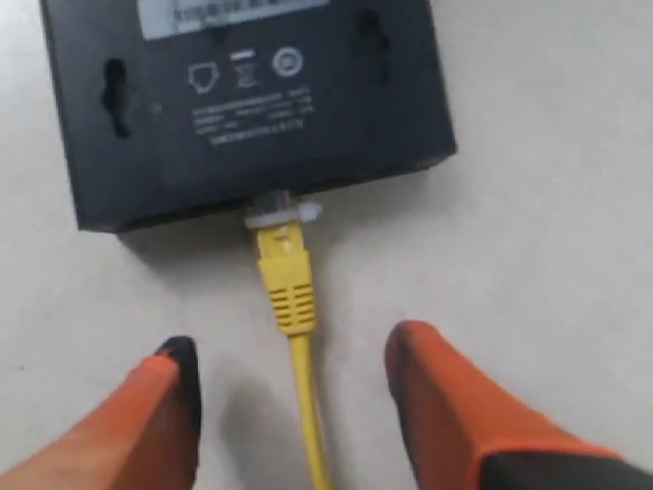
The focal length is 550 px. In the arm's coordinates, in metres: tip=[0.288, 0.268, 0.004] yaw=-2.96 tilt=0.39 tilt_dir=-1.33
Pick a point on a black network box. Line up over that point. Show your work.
Black network box: pixel (245, 92)
Spot straight below the gripper: (300, 372)
Error right in the picture ≈ -0.012 m
Error up in the picture ≈ 0.061 m
Picture right, in the arm's axes = (cos(yaw), sin(yaw)) = (cos(-2.96), sin(-2.96)) = (-0.984, -0.181)
Picture up, in the arm's axes = (-sin(yaw), cos(yaw)) = (0.181, -0.984)
Move = error right × picture right + error up × picture up = -0.012 × (-0.984, -0.181) + 0.061 × (0.181, -0.984) = (0.023, -0.058) m
New position = tip + move = (0.288, 0.268) + (0.023, -0.058) = (0.311, 0.210) m
Length of the move = √(0.023² + (-0.058)²) = 0.062 m
Lined up before moving (within 0.02 m)? 0.062 ≥ 0.02, so no
